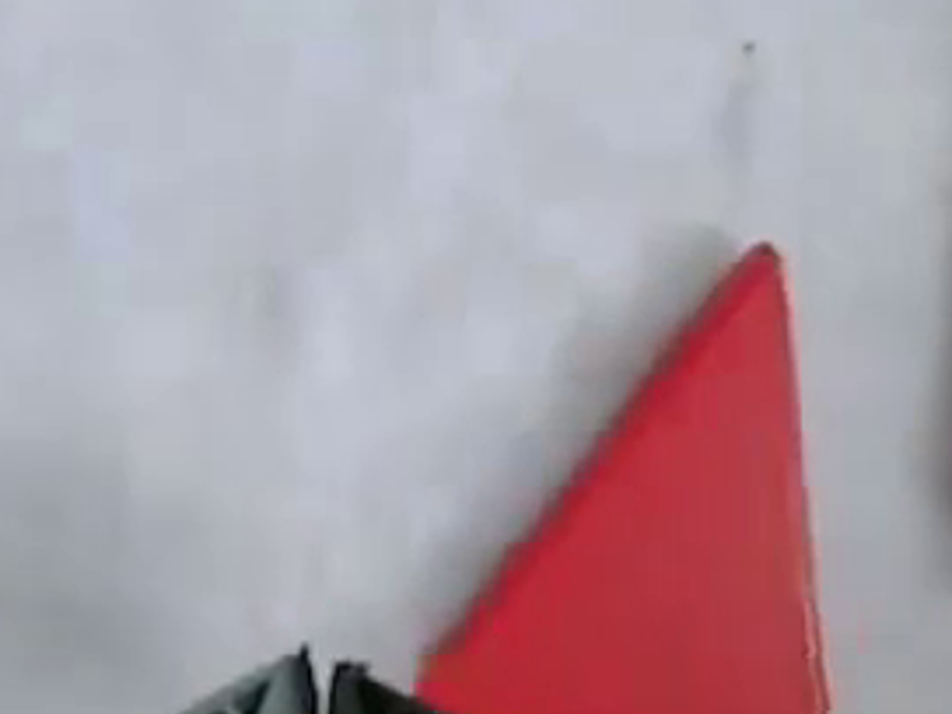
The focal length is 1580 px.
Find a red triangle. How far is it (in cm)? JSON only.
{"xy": [638, 656], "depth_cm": 14.0}
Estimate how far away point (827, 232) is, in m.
0.143
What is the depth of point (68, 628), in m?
0.144
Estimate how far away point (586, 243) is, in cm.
14.2
